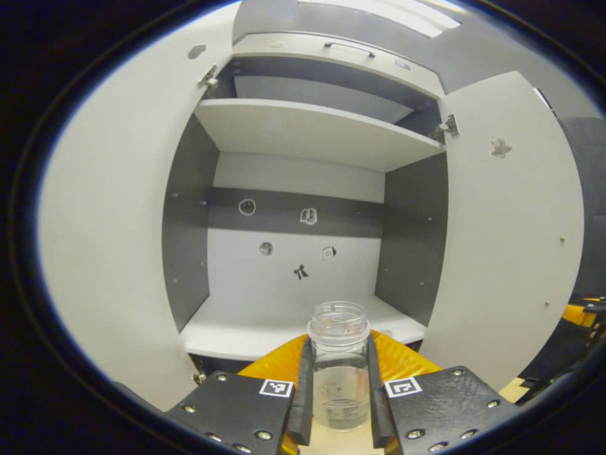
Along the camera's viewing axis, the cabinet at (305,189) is 56.2 centimetres out.
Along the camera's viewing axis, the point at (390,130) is 32.4 centimetres out.
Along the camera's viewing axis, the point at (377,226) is 59.3 centimetres out.
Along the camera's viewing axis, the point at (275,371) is 8.3 centimetres out.
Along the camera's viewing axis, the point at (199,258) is 45.9 centimetres out.
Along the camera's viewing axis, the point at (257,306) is 50.0 centimetres out.
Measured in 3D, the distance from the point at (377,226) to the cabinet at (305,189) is 25.5 centimetres.
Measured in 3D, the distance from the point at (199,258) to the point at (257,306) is 20.7 centimetres.
